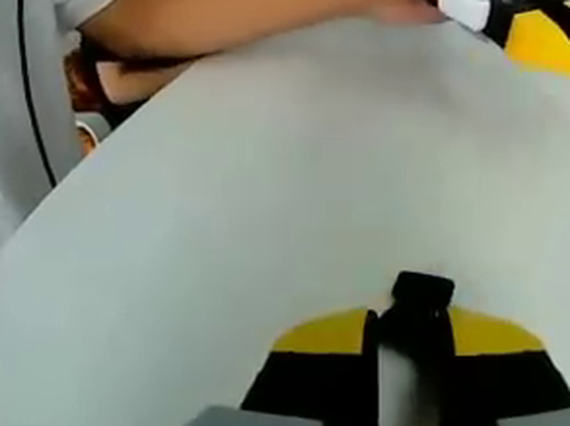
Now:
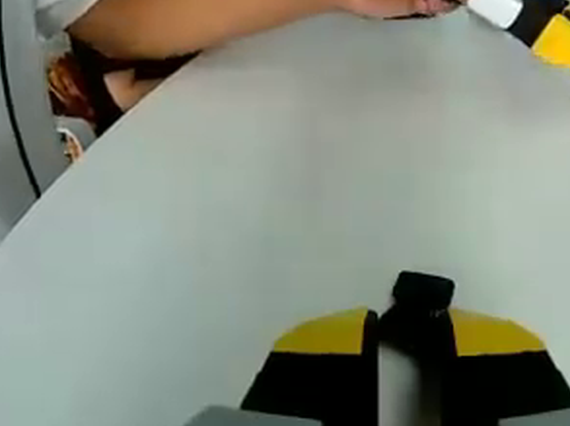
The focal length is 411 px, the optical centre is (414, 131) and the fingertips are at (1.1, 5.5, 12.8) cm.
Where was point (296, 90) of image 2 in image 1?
[303, 91]
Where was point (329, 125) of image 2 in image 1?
[333, 127]
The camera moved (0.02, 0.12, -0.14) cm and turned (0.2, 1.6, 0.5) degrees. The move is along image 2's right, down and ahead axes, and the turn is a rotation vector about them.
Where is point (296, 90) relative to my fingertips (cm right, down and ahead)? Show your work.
Same point in image 1: (303, 91)
Lens distortion: small
Corrected for the turn = (303, 91) rotated by (-0.2, -1.6, -0.5) degrees = (290, 93)
Parallax in x = 290 - 296 = -6 px, too small to triangulate
Depth by eye ≈ 31.4 cm
Right of the camera ≈ -9.3 cm
Down from the camera ≈ -3.2 cm
From the fingertips = (right, down, depth) - fingertips = (-9.3, -3.2, 31.4) - (1.1, 5.5, 12.8) = (-10.4, -8.7, 18.6) cm
Between the fingers? no
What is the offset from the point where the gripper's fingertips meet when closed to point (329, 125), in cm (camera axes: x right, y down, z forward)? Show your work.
Same point in image 1: (333, 127)
Lens distortion: small
Corrected for the turn = (333, 127) rotated by (-0.2, -1.6, -0.5) degrees = (321, 129)
Parallax in x = 321 - 329 = -8 px, too small to triangulate
Depth by eye ≈ 26.2 cm
Right of the camera = (x - centre x) * depth / focal length = (329 - 414) * 26.2 / 411 = -5.4 cm
Down from the camera = (y - centre y) * depth / focal length = (125 - 131) * 26.2 / 411 = -0.4 cm
From the fingertips = (right, down, depth) - fingertips = (-5.4, -0.4, 26.2) - (1.1, 5.5, 12.8) = (-6.5, -5.9, 13.4) cm
Between the fingers? no
